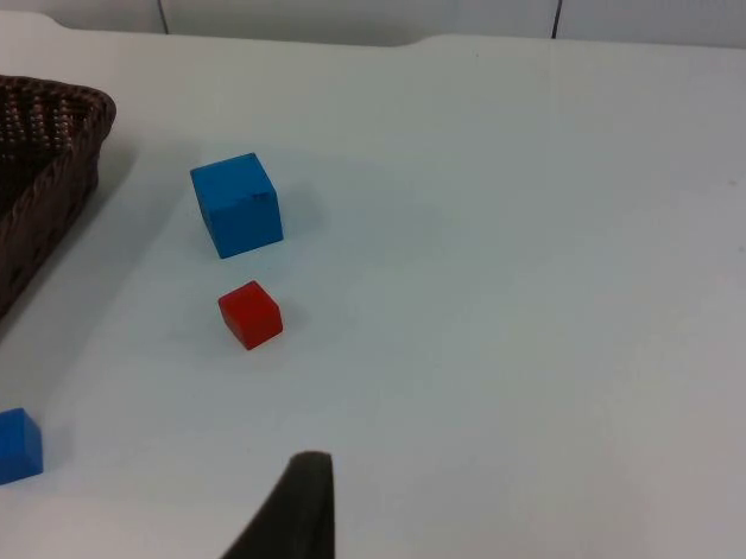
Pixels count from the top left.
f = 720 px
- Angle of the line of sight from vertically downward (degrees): 42 deg
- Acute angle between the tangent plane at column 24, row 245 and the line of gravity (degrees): 24 deg
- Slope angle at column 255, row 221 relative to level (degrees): 86 deg
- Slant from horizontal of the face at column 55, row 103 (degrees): 78 deg
